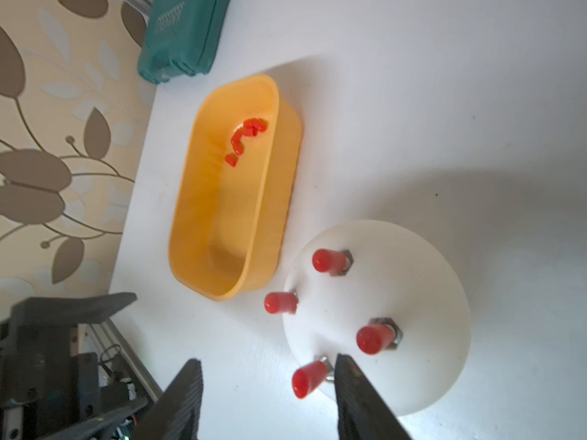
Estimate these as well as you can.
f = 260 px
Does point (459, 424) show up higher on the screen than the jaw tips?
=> no
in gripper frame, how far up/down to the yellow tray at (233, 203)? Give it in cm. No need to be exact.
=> down by 6
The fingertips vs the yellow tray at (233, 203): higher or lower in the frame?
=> lower
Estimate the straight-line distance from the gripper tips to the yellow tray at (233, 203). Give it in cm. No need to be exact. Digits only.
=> 31
